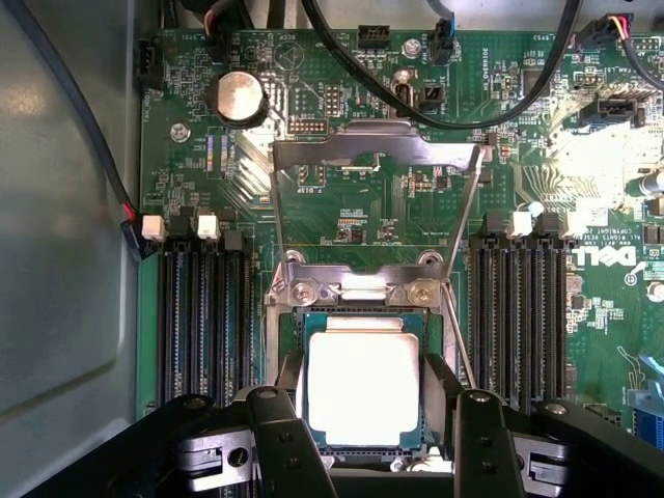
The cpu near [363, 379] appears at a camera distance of 138mm.
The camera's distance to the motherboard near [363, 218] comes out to 166mm.
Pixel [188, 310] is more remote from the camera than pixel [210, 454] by 69mm.
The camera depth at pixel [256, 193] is 166mm.
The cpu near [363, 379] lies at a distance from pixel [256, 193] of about 84mm.
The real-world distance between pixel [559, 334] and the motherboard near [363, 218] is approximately 91mm.
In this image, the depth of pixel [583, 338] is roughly 165mm.
